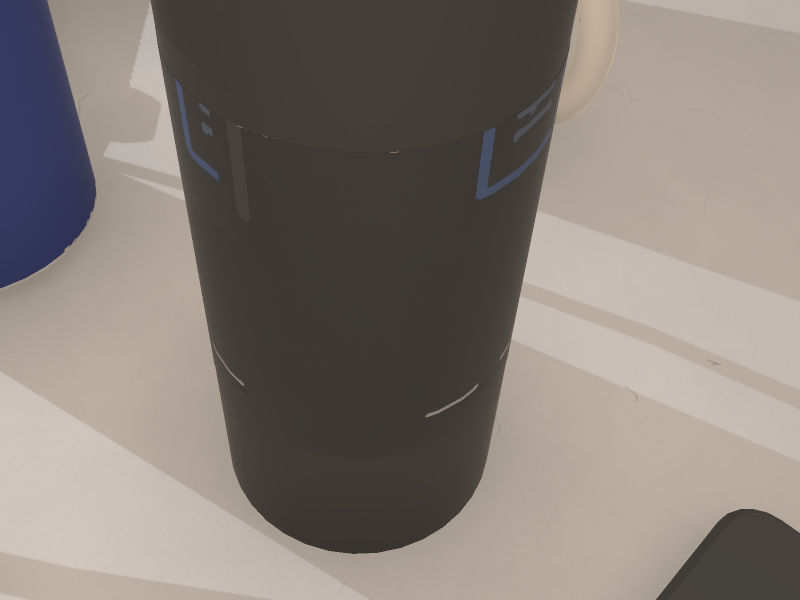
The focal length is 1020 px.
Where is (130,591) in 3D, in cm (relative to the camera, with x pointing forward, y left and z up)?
(21.1, 5.6, -6.0)

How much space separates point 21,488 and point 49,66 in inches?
3.78

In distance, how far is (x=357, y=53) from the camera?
0.385 feet

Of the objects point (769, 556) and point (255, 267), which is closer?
point (255, 267)

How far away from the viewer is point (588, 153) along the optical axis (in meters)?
0.302

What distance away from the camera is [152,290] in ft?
0.860

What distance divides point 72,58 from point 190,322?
0.117 meters

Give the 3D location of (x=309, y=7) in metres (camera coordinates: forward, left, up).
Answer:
(0.113, 0.010, 0.033)

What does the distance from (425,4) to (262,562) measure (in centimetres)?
13.9

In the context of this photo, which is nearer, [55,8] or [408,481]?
[408,481]

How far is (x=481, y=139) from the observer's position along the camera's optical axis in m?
0.133

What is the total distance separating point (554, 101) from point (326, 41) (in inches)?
1.66

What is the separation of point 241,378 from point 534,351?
0.311 feet

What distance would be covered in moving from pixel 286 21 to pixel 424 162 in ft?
0.088

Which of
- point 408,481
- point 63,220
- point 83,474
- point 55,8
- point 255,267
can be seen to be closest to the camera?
point 255,267

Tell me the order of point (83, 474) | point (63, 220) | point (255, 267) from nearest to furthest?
point (255, 267) < point (83, 474) < point (63, 220)

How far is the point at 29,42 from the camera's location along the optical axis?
223 millimetres

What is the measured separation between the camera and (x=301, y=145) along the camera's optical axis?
0.130 meters

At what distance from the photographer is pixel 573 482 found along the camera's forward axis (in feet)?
0.757

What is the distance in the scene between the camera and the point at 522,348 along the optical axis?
25.5 cm

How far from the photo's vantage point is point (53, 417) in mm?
237

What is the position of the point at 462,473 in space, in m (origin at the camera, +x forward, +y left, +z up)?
(0.210, -0.013, -0.036)
